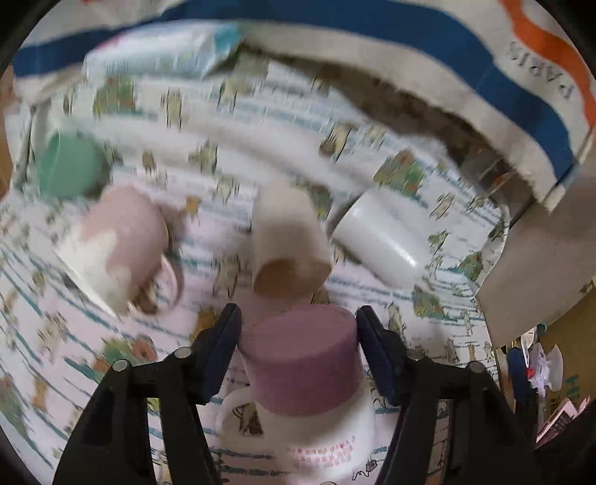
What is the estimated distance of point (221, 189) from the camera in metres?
0.292

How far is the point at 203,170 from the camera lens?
10.69 inches

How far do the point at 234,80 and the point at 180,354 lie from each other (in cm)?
25.8

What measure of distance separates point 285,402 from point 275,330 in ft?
0.120

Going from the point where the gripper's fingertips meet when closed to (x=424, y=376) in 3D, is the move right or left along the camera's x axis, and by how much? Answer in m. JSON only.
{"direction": "right", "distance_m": 0.044}

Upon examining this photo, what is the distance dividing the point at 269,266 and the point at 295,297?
55 mm

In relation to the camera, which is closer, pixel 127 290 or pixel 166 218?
pixel 127 290

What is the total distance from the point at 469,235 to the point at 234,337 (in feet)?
1.441

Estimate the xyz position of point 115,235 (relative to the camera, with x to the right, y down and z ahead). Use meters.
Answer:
(-0.132, -0.010, 0.128)

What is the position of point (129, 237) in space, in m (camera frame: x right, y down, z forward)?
(-0.126, -0.009, 0.139)

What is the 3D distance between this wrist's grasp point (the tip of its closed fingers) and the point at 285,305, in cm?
10.3

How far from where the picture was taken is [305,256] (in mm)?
188

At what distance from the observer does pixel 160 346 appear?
0.161m

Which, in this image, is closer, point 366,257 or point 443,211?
point 366,257

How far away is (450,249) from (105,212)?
1.652 ft

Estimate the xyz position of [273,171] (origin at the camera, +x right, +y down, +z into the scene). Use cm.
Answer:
(-2.9, -9.8, 27.7)

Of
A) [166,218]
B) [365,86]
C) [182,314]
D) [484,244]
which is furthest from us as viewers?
[484,244]

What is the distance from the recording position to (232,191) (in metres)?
0.297

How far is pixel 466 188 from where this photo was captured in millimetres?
275

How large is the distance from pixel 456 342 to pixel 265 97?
421mm

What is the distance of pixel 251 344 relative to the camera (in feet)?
0.328

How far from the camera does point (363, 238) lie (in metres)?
0.259

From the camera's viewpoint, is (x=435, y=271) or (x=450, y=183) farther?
(x=435, y=271)

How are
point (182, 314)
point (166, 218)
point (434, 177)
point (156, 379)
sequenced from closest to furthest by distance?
1. point (156, 379)
2. point (182, 314)
3. point (166, 218)
4. point (434, 177)

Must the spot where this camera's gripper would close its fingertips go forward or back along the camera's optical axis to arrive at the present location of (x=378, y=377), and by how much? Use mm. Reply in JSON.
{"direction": "back", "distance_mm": 52}

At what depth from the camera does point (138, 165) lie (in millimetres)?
259

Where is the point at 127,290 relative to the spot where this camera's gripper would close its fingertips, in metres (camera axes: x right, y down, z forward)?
(-0.130, -0.003, 0.009)
